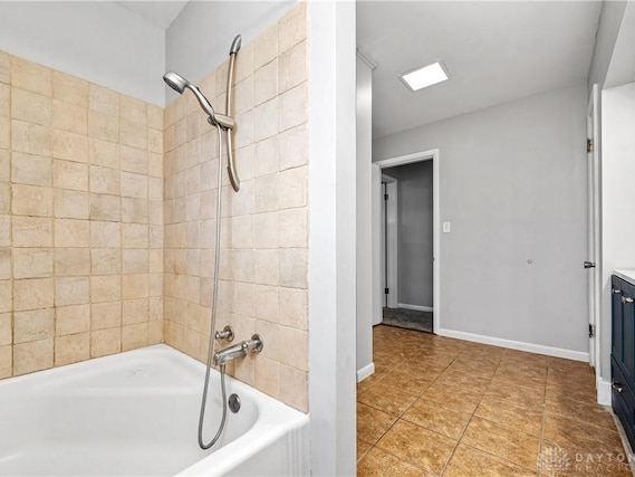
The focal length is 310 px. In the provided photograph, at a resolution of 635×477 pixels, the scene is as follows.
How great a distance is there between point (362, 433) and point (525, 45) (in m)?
2.68

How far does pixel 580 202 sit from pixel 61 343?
3.66 meters

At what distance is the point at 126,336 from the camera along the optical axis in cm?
166

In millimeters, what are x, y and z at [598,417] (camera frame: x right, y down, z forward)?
(1536, 978, 1779)

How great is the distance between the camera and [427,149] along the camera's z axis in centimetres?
344

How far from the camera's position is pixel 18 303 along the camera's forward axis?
131 cm

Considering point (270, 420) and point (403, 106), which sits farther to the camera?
point (403, 106)

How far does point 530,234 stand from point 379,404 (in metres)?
2.09

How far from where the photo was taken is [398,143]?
365cm

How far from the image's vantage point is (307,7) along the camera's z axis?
42.6 inches

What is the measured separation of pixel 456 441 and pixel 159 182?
6.90 feet

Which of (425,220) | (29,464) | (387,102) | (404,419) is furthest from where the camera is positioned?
(425,220)

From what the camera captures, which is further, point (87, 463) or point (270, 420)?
point (87, 463)

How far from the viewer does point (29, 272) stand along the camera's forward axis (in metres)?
1.35

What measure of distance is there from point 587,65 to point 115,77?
3.26 m

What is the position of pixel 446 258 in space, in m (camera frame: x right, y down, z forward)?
(1.34, 0.21, 3.31)

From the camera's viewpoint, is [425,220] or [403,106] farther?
[425,220]

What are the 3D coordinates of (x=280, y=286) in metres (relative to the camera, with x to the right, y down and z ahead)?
(-0.14, 0.18, 1.14)

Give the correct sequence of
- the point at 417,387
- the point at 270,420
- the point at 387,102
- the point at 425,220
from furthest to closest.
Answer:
the point at 425,220 > the point at 387,102 > the point at 417,387 > the point at 270,420

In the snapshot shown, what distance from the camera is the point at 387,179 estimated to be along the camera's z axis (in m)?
4.60

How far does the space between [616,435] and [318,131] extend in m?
2.09

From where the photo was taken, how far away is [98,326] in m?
1.55

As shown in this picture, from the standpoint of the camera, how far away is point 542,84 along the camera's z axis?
269cm
